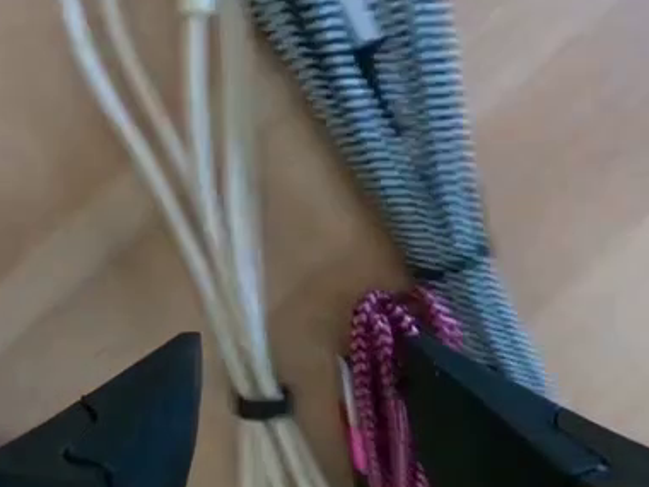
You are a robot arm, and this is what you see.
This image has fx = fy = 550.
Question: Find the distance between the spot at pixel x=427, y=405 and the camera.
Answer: About 9.5cm.

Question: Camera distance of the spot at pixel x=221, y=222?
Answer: About 11.7cm.

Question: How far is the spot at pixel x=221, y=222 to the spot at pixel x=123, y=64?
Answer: About 3.7cm.

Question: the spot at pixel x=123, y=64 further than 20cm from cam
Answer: No.

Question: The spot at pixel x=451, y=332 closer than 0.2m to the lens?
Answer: Yes.

